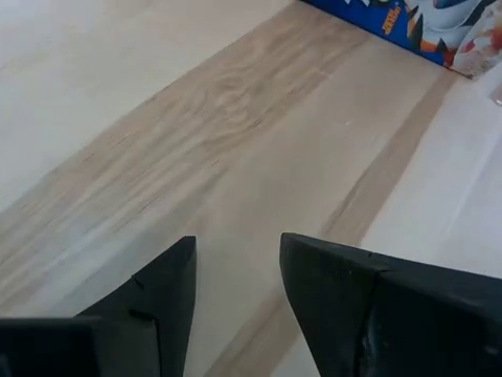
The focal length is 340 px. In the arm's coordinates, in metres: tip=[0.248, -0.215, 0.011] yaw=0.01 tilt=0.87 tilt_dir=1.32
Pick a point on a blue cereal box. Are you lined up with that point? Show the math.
Blue cereal box: pixel (464, 32)
Spot straight below the gripper: (222, 262)
Offset right in the picture ~ 0.120 m
Offset up in the picture ~ 0.118 m
Picture right, in the arm's axes = (cos(yaw), sin(yaw)) = (cos(0.01), sin(0.01)) = (1.000, 0.010)
Picture up, in the arm's axes = (-sin(yaw), cos(yaw)) = (-0.010, 1.000)
Move = offset right * picture right + offset up * picture up = 0.120 * (1.000, 0.010) + 0.118 * (-0.010, 1.000) = (0.119, 0.119) m
Goal = tip + move = (0.248, -0.215) + (0.119, 0.119) = (0.367, -0.096) m
Distance to move = sqrt(0.119**2 + 0.119**2) = 0.168 m
Lined up (within 0.02 m)? 0.168 >= 0.02, so no
